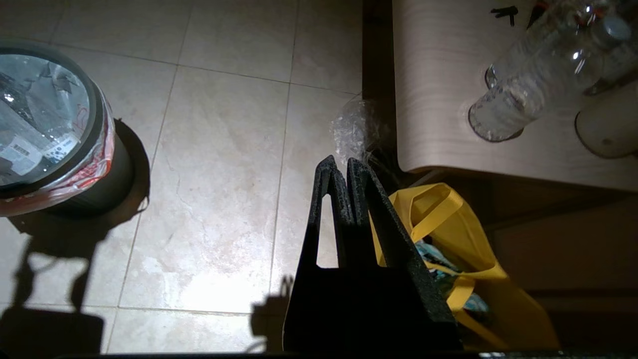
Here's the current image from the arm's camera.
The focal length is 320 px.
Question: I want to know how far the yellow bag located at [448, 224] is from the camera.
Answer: That's 52.4 cm.

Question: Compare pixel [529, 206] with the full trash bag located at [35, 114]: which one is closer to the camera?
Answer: Going with the full trash bag located at [35, 114].

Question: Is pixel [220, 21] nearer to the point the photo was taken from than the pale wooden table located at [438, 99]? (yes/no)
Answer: No

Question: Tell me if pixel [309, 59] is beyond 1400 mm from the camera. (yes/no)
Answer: No

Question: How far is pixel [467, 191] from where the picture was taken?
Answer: I'd estimate 93.7 cm.

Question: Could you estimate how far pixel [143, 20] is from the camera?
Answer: Somewhere near 87.4 cm.

